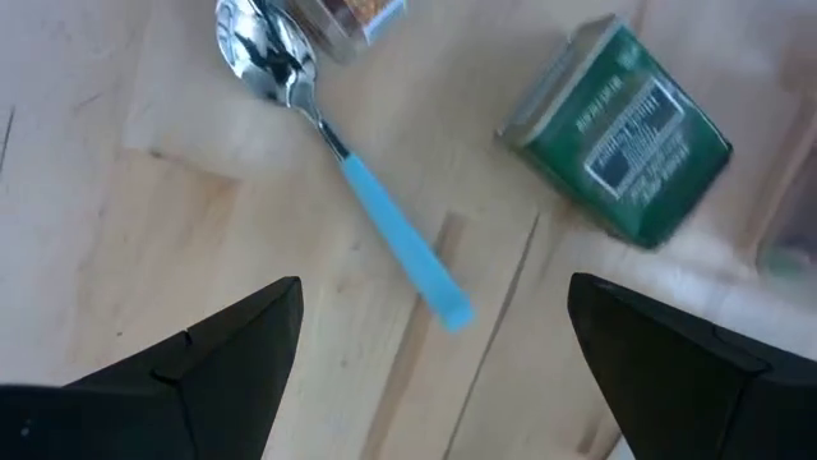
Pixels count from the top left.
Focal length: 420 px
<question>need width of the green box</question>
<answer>5.8 centimetres</answer>
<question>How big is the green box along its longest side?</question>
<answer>8.3 centimetres</answer>
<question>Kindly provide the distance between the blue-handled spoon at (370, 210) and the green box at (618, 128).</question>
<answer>10.2 centimetres</answer>
